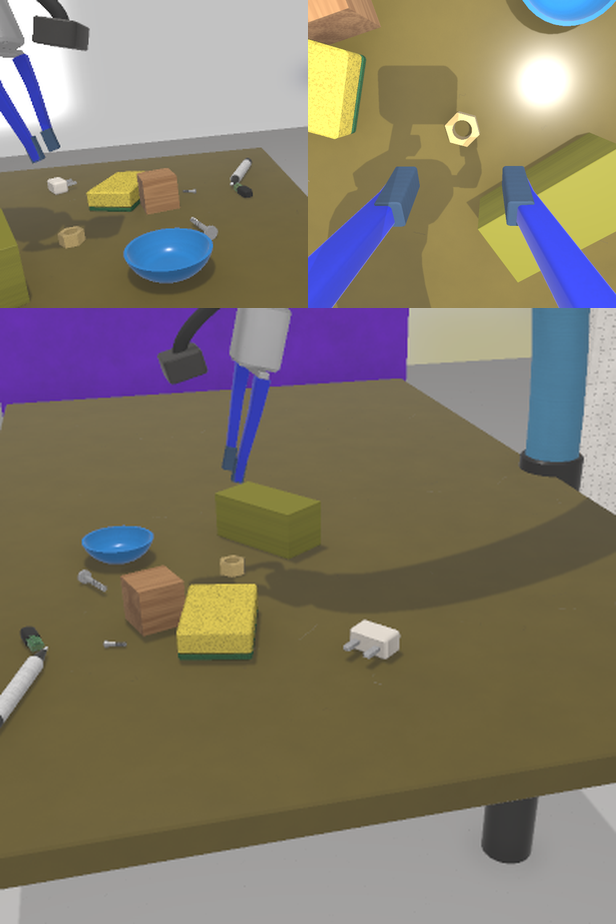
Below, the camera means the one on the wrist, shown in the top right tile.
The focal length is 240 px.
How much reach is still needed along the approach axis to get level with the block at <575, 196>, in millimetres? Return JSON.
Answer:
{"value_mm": 41}
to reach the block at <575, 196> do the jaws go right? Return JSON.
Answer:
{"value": true}
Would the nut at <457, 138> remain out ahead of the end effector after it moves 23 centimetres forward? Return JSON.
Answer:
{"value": false}
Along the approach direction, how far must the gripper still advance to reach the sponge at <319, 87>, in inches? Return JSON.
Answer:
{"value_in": 3}
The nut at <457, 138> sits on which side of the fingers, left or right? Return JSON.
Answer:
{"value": "left"}
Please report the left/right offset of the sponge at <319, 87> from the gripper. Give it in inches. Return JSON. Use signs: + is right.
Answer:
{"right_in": -4}
